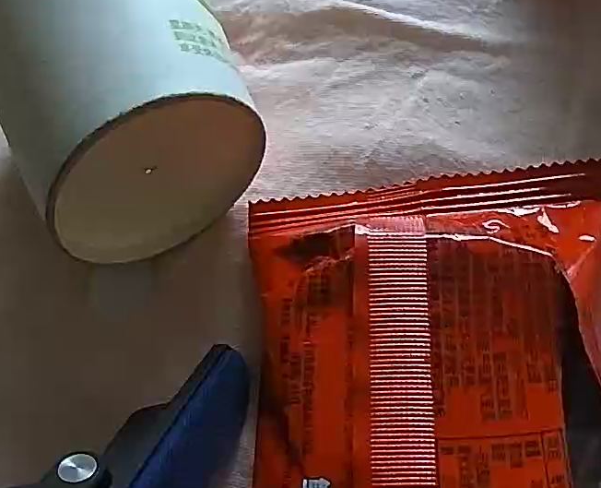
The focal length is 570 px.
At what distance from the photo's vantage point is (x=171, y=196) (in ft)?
0.40

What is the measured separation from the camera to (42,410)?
0.13 meters

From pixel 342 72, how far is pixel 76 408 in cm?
11.2

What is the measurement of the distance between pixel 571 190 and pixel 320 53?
0.266ft

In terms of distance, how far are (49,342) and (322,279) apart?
0.247 feet

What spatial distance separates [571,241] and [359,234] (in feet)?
0.14

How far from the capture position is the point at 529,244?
108mm

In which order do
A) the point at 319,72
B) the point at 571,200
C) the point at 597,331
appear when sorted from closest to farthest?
the point at 597,331 < the point at 571,200 < the point at 319,72

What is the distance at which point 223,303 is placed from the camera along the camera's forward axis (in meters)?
0.13

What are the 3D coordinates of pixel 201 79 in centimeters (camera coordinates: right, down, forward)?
(-2.0, -3.0, 10.3)

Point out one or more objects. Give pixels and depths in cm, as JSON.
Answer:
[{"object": "white paper cup", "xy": [113, 87], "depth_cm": 9.8}, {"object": "pink blanket", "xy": [547, 87], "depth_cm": 13.9}, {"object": "torn orange snack wrapper", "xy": [427, 419], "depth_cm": 9.5}]

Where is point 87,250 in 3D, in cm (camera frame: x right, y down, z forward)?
(-4.8, 0.2, 12.1)

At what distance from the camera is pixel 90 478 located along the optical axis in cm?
7.9

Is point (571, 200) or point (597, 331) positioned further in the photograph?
point (571, 200)

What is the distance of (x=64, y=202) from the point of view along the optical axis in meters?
0.10

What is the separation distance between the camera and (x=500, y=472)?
0.09 meters

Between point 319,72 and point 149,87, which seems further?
point 319,72

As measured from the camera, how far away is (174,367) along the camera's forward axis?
12.7 centimetres
